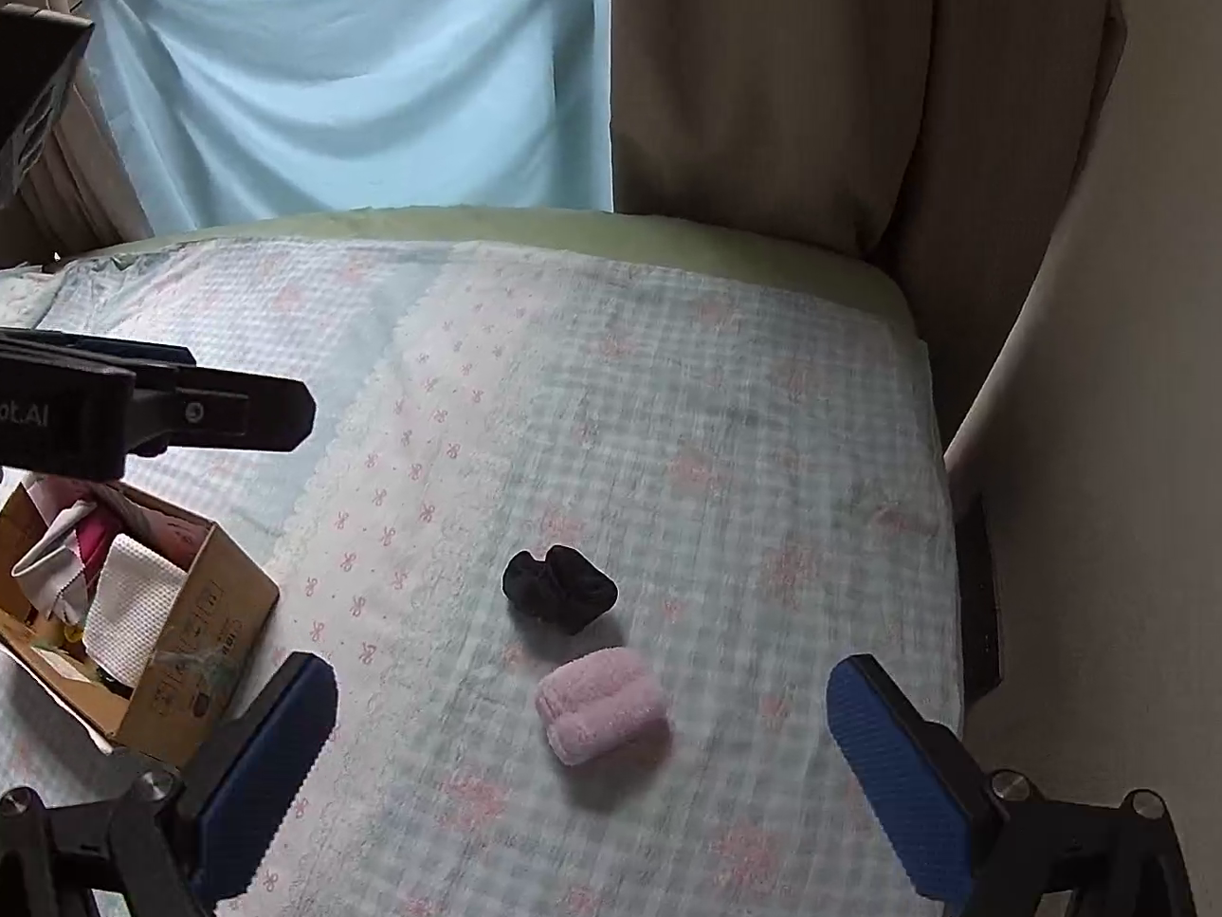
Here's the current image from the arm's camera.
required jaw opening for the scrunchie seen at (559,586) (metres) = 0.05
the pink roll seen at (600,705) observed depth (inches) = 12
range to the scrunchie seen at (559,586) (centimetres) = 35
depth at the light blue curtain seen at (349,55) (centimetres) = 74
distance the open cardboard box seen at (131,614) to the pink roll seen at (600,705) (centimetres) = 36
